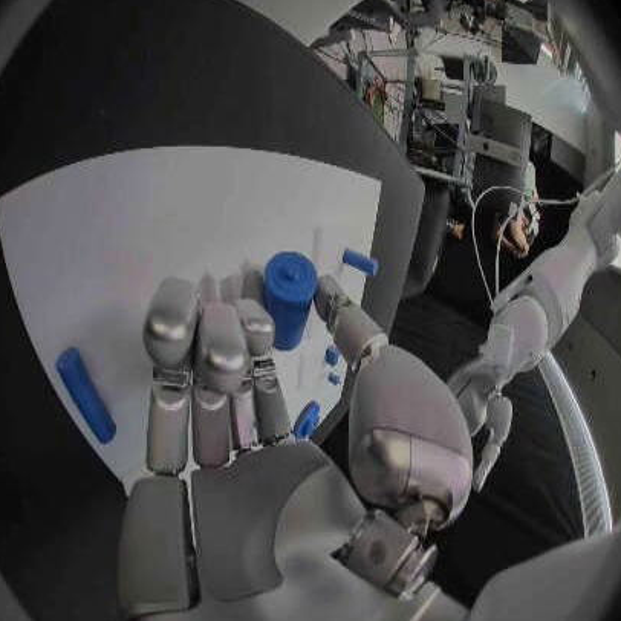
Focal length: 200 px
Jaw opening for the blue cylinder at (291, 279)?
Roughly 33 millimeters.
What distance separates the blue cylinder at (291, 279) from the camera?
Estimated at 140 millimeters.
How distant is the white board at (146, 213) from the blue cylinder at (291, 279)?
Close to 96 millimeters.
